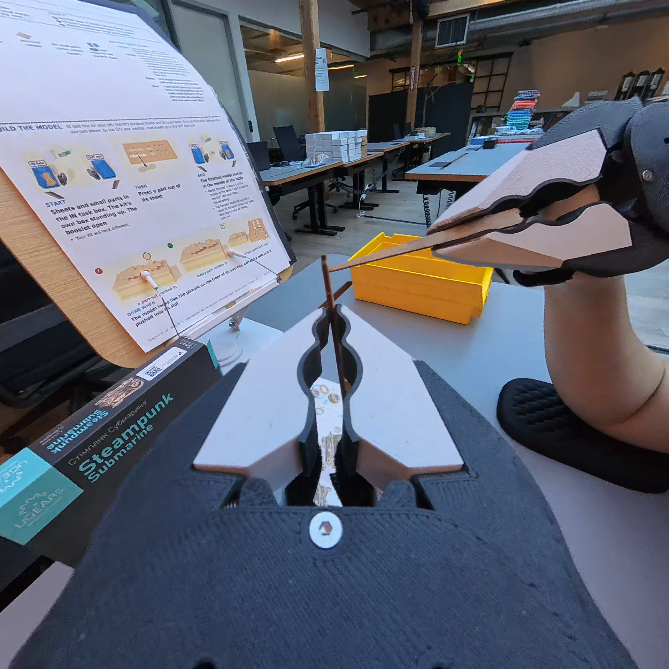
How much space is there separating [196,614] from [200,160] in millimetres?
484

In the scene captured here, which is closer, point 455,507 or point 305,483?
point 455,507

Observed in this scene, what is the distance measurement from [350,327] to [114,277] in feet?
1.10

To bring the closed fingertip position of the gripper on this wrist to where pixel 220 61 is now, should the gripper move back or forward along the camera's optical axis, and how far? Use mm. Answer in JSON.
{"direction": "forward", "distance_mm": 3867}

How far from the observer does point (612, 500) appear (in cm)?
31.7

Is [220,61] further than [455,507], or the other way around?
[220,61]

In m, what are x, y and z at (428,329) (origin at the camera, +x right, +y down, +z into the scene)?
(0.196, -0.011, 0.585)

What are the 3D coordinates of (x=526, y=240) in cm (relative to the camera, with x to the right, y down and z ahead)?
(9.7, -4.7, 14.1)

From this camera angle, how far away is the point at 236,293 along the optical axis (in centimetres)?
43.5

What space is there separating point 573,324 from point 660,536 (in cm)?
23.6

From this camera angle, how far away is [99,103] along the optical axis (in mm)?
314

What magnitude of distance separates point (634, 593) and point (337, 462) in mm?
298

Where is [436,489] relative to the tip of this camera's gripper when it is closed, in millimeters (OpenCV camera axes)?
(22, 47, -93)

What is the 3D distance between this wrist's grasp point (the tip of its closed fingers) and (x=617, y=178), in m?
0.17

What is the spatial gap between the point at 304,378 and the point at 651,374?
411mm

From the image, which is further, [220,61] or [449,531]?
[220,61]

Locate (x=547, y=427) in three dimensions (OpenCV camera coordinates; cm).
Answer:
(28.3, 12.3, 37.3)

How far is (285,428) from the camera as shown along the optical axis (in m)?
0.07

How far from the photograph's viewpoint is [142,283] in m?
0.34

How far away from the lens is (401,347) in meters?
0.54

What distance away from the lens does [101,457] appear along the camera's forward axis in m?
0.23

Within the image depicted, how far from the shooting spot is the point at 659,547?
282mm

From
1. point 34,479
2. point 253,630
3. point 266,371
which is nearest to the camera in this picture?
point 253,630

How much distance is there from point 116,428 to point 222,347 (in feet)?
1.06

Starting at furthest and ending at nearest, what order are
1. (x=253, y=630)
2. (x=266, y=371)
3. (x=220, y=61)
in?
(x=220, y=61)
(x=266, y=371)
(x=253, y=630)

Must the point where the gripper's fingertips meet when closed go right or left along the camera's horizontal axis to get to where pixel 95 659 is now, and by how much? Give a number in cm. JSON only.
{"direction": "left", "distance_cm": 3.1}

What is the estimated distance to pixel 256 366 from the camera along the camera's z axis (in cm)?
9.4
